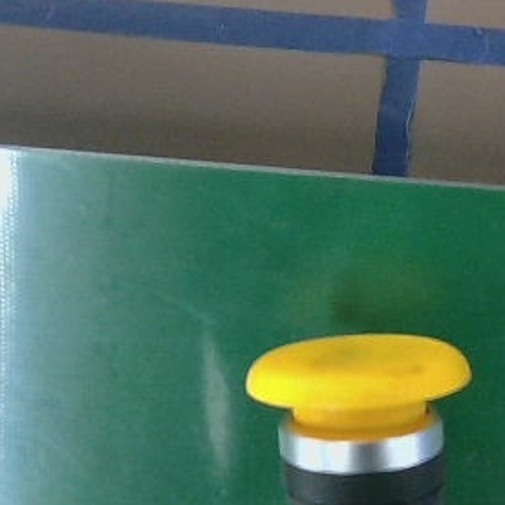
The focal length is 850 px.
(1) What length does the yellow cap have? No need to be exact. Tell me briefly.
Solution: The longest visible dimension of the yellow cap is 4 cm.
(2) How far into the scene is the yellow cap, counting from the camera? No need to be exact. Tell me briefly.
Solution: Seen from the camera, the yellow cap lies at a depth of 15 cm.
